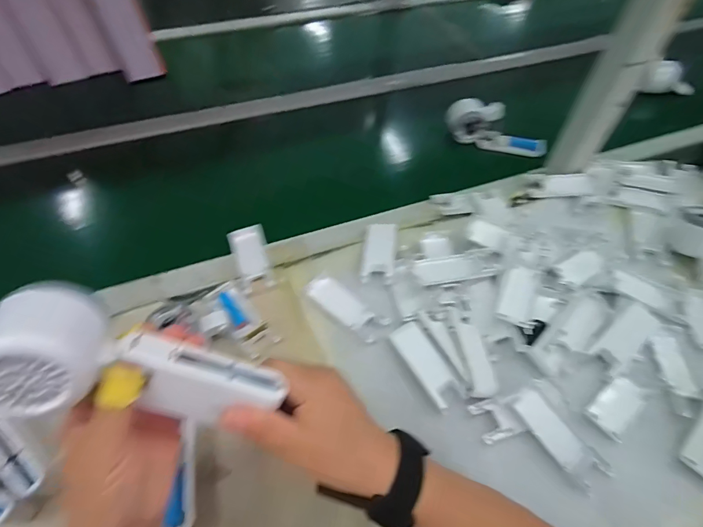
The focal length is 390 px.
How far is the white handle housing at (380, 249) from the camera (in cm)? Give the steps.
Opposite edges: (370, 224), (366, 281)
Actual size ≈ 7.5 cm
Size in pixels = √((370 - 366)² + (281 - 224)²) = 57 px
Distance from the camera = focal length · actual size / size in pixels = 390 · 7.5 / 57 = 51.3 cm
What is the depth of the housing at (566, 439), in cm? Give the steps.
Opposite edges: (527, 387), (610, 476)
Actual size ≈ 12.1 cm
Size in pixels = √((610 - 527)² + (476 - 387)²) = 122 px
Distance from the camera = focal length · actual size / size in pixels = 390 · 12.1 / 122 = 38.7 cm
